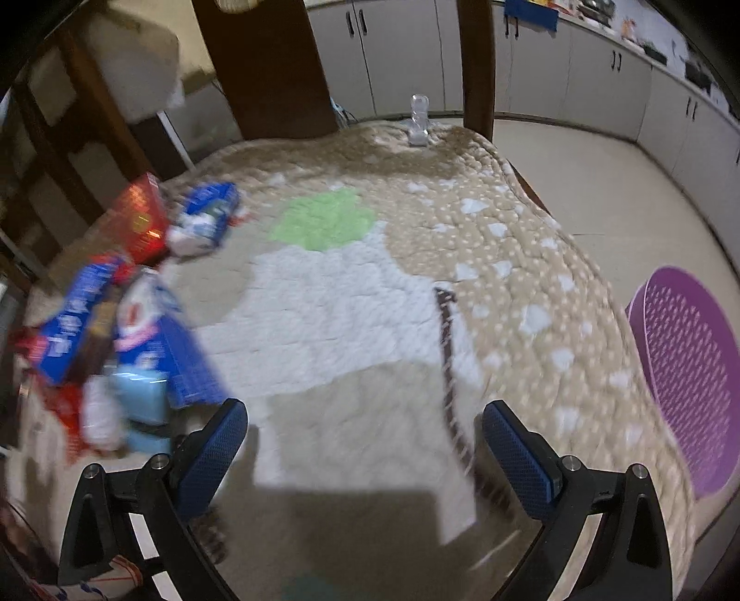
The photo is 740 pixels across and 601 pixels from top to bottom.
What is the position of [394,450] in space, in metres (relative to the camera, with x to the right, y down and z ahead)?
(0.013, 0.057, 0.115)

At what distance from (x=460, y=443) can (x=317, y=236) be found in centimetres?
16.3

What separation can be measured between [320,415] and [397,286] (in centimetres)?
8.2

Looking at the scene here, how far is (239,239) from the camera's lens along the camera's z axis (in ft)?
0.730

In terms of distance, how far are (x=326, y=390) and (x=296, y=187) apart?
0.687 feet

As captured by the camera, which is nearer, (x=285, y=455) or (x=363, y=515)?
(x=363, y=515)

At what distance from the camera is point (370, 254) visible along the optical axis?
0.584ft

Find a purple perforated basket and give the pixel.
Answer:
[685,370]

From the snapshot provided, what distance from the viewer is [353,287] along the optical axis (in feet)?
0.548

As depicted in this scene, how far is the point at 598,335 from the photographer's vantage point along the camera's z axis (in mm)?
113

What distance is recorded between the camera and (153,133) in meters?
0.207

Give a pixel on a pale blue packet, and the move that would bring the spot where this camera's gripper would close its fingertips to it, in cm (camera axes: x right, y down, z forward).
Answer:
(144, 398), offset (-11.8, 0.6, -1.6)

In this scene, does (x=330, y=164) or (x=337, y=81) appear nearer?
(x=330, y=164)

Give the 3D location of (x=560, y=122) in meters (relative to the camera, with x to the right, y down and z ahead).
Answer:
(1.146, -1.146, 1.051)

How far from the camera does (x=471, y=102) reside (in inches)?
7.87

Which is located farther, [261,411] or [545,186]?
[545,186]

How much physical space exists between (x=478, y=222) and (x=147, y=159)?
0.343 metres

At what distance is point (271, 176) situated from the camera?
26.2 cm

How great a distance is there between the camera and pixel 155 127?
20.8 cm
